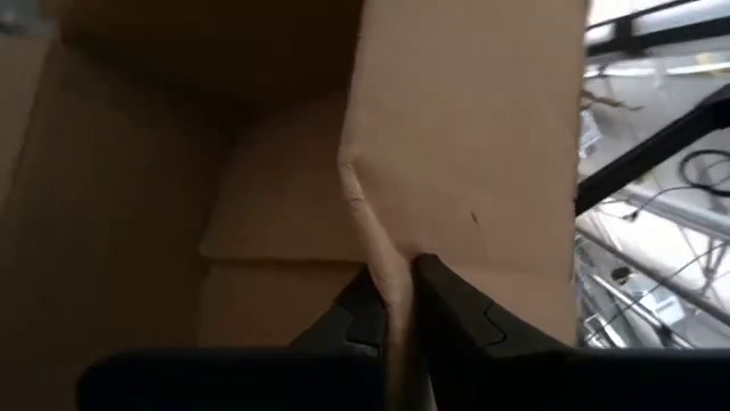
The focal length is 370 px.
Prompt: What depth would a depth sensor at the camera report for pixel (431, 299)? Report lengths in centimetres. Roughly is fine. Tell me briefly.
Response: Approximately 8 centimeters.

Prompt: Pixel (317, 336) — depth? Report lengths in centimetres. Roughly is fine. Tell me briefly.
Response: 6 centimeters.

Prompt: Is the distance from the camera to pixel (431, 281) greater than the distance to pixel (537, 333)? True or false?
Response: True

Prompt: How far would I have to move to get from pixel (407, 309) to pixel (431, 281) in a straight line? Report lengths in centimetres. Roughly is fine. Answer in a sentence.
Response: The distance is about 1 centimeter.

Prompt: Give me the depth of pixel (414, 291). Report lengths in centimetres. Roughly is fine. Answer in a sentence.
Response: I'd say 9 centimeters.

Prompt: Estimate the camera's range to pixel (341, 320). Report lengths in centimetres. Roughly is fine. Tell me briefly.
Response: Around 7 centimeters.

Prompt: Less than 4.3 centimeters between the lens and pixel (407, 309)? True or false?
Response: False

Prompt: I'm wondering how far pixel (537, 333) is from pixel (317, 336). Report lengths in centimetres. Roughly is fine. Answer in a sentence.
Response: It comes to 4 centimeters.

